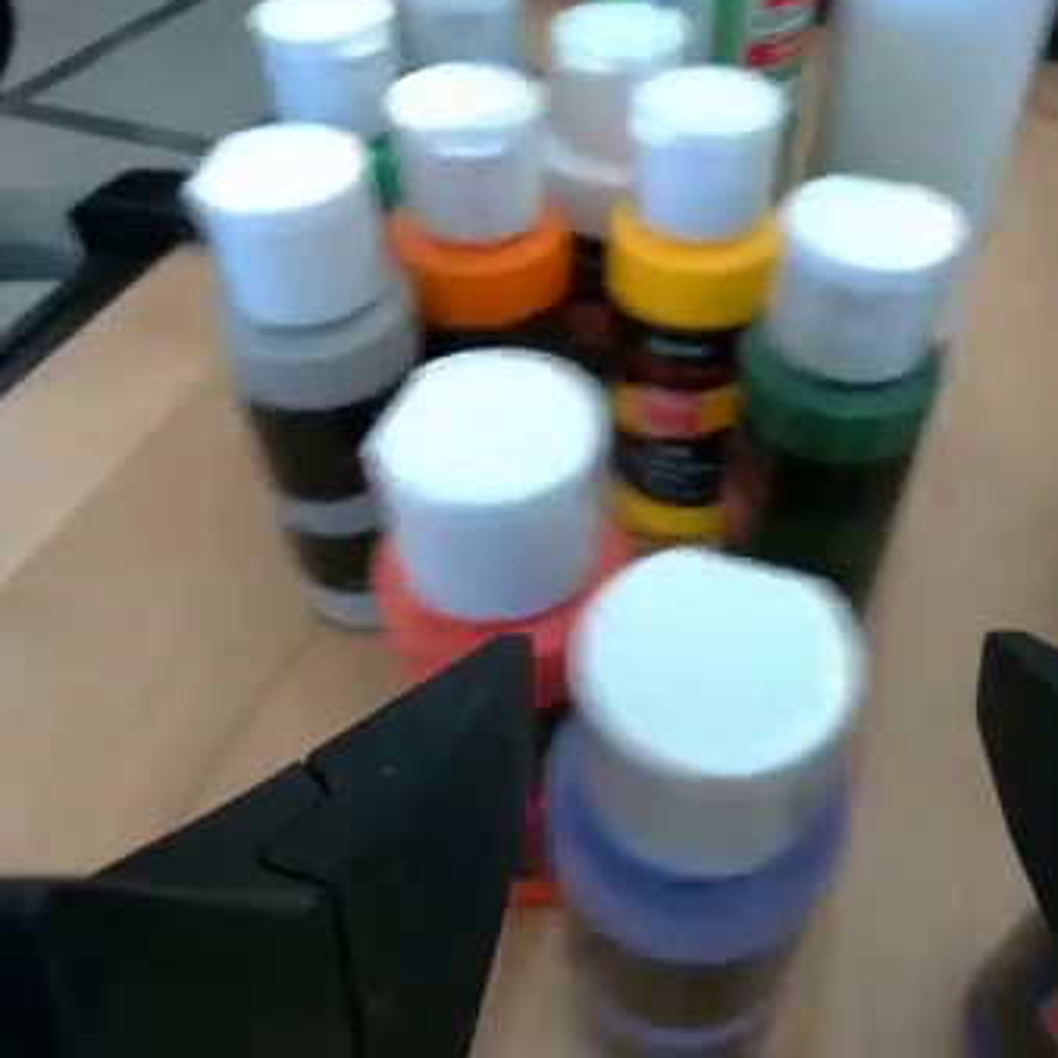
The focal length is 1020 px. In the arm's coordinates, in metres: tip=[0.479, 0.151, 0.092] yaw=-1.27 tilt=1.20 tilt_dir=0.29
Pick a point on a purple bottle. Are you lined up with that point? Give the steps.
Purple bottle: pixel (718, 662)
Going straight down, the gripper lands at: (755, 676)
Offset right in the image ≈ -0.006 m
Offset up in the image ≈ -0.008 m
Image right, in the arm's axes = (cos(yaw), sin(yaw)) = (cos(-1.27), sin(-1.27)) = (0.296, -0.955)
Image up, in the arm's axes = (-sin(yaw), cos(yaw)) = (0.955, 0.296)
Move = offset right × image right + offset up × image up = -0.006 × (0.296, -0.955) + (-0.008) × (0.955, 0.296) = (-0.009, 0.003) m
Target = tip + move = (0.479, 0.151) + (-0.009, 0.003) = (0.470, 0.154) m
Distance to move = √((-0.009)² + 0.003²) = 0.009 m
Lined up (within 0.02 m)? 0.009 < 0.02, so yes
